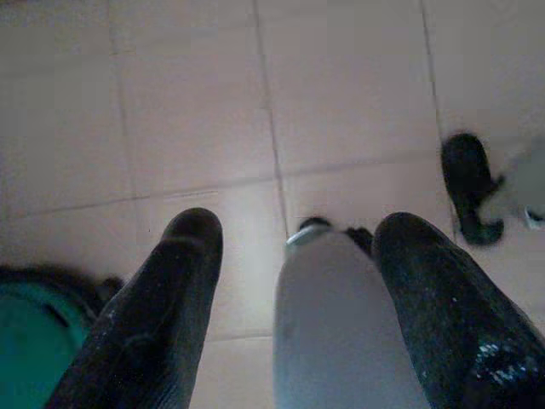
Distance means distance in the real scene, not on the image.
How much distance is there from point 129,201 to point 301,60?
430 millimetres

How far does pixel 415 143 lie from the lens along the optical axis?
59.7 cm

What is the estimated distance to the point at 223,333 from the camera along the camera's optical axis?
2.195ft

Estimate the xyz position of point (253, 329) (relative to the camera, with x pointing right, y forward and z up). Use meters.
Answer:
(-0.045, 0.660, -0.245)

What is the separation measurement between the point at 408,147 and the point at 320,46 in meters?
0.236

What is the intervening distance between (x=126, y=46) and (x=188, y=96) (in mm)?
163

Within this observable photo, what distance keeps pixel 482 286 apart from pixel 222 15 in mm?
683

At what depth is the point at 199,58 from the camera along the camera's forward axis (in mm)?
641

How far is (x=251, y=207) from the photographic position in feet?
2.143

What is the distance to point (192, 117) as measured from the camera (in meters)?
0.648

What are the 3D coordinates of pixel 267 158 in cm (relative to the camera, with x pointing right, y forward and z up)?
(-1.7, 63.2, 7.8)

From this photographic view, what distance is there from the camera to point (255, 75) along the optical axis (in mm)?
627

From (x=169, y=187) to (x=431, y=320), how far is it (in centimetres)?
65.0

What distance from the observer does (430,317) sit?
70 mm

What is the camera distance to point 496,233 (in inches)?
22.67

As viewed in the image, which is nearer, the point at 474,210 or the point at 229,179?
the point at 474,210

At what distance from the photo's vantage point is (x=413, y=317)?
3.08 inches

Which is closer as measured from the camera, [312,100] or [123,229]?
[312,100]

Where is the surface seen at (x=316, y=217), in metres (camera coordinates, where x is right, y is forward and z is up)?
(0.072, 0.630, -0.029)

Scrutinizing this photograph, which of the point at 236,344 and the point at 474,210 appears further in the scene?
the point at 236,344

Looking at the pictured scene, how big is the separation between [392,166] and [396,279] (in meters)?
0.556
